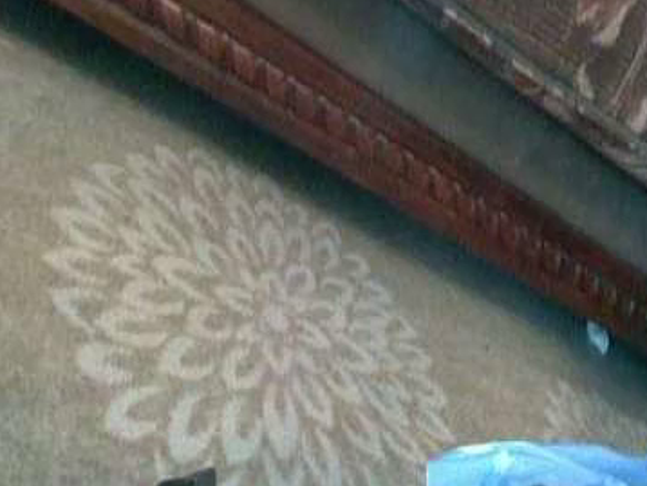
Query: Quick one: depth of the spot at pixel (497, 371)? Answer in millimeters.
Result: 800 mm
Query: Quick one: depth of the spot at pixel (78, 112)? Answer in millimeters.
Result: 643 mm
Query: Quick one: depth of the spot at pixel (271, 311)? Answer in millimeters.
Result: 609 mm
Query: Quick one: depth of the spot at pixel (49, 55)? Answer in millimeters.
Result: 681 mm
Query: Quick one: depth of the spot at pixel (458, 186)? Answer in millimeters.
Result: 752 mm
